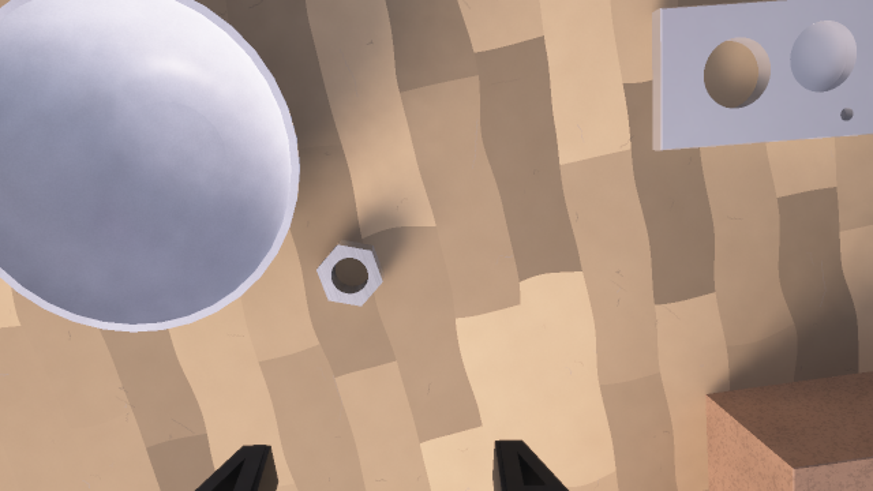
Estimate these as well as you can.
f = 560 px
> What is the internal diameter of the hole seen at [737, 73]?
~0.030m
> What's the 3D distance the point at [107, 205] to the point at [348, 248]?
~0.107m
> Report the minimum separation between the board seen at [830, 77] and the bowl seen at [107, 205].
~0.156m
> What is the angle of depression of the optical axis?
~79°
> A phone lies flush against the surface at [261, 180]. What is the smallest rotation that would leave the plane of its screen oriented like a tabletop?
~39°
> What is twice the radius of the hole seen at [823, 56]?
~0.030m
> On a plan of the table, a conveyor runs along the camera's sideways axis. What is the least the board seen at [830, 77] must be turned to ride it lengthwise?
~4°
